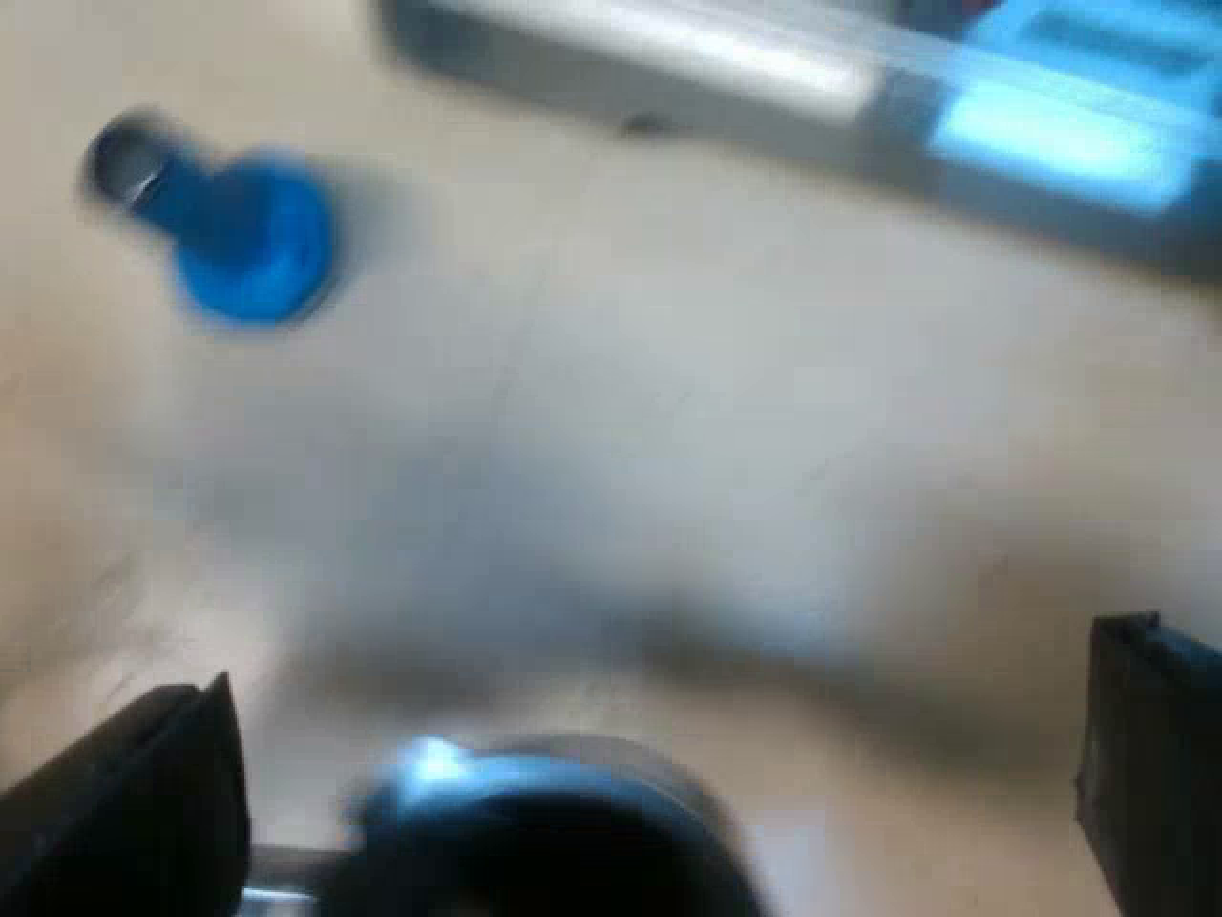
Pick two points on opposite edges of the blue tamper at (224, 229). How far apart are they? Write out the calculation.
Real span ~ 7.2 cm
Edge pixels: (88, 186), (337, 266)
Span in pixels = sqrt((337 - 88)**2 + (266 - 186)**2) = 262 px
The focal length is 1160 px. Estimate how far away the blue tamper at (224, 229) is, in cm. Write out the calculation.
Distance from the camera = focal length * real span / span in pixels = 1160 * 7.2 / 262 = 31.9 cm
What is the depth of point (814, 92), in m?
0.27
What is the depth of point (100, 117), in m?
0.37
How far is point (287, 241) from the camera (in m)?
0.33
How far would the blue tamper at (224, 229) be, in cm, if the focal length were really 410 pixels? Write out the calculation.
Distance from the camera = focal length * real span / span in pixels = 410 * 7.2 / 262 = 11.3 cm
